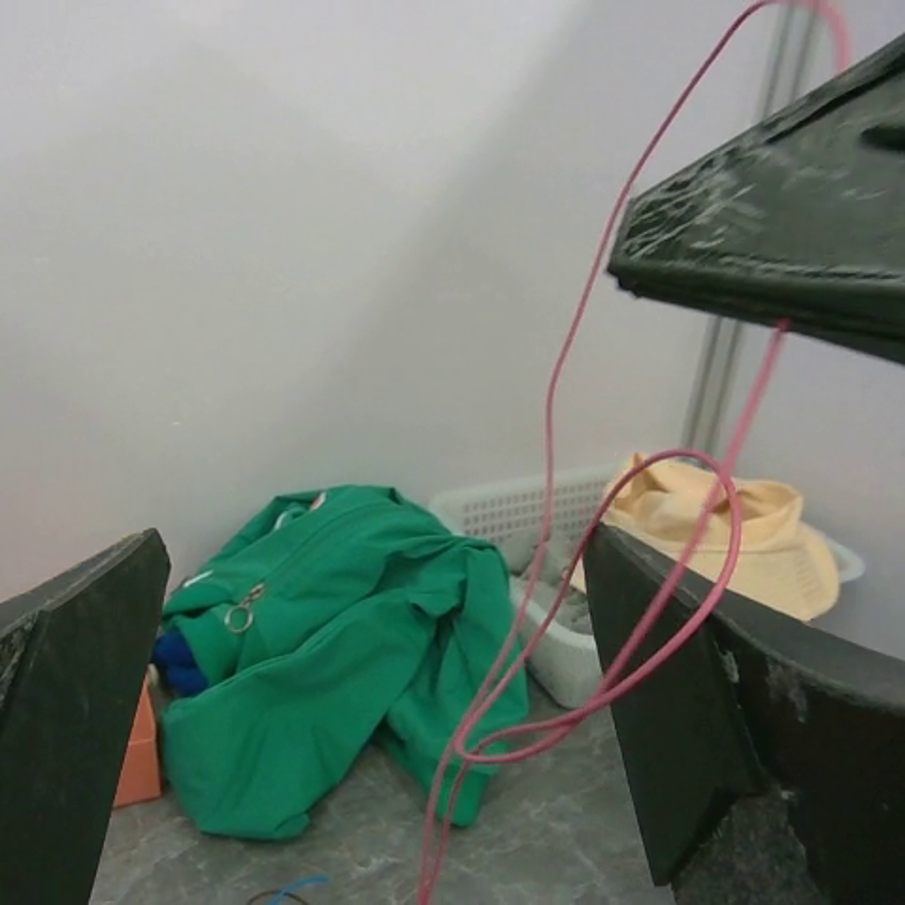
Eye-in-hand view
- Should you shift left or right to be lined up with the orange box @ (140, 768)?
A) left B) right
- A)
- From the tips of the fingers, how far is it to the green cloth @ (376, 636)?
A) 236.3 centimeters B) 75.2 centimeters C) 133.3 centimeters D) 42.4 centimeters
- D)
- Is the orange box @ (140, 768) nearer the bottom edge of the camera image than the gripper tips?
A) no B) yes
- B)
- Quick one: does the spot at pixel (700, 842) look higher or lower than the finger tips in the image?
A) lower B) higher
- A)
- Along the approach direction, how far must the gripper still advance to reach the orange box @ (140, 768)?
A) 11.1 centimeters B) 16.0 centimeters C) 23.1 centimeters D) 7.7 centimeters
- D)
